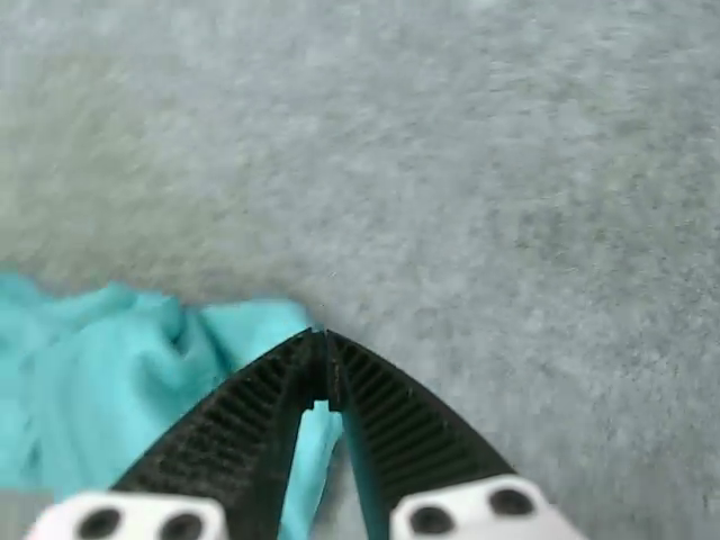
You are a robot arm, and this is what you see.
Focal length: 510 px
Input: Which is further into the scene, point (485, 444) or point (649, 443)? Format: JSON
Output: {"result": "point (649, 443)"}
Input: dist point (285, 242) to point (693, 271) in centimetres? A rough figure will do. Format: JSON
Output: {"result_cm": 18}
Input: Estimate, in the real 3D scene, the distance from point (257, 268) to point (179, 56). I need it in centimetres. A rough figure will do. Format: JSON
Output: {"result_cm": 10}
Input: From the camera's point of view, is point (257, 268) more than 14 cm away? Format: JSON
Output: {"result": true}
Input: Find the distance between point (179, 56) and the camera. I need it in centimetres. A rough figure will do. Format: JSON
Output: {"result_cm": 24}
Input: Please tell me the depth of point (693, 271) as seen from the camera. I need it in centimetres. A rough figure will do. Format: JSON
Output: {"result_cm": 22}
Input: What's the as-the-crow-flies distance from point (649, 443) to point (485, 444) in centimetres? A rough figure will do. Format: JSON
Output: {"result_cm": 18}
